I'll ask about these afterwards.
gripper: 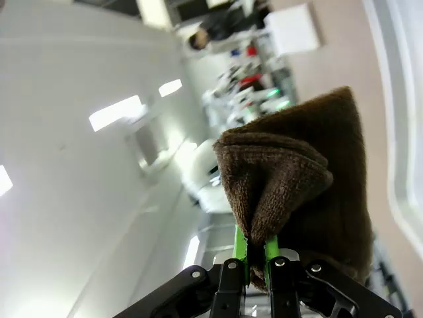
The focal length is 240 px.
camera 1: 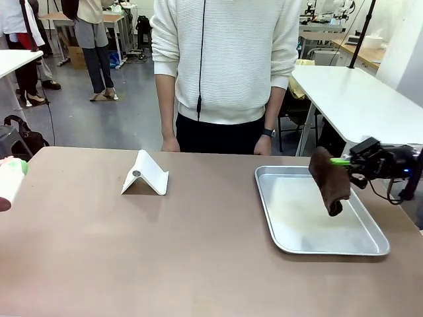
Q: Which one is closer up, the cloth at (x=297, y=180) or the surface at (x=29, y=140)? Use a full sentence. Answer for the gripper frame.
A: Of the cloth at (x=297, y=180) and the surface at (x=29, y=140), the camera is closer to the cloth at (x=297, y=180).
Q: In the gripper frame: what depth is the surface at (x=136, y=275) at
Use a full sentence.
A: As far as I can tell, the surface at (x=136, y=275) is 7.5 feet from the camera.
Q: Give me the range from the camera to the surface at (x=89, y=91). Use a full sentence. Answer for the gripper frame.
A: The distance between the lens and the surface at (x=89, y=91) is 7.2 feet.
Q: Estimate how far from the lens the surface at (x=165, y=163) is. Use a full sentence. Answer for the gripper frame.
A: The surface at (x=165, y=163) sits 11.6 feet from the camera.
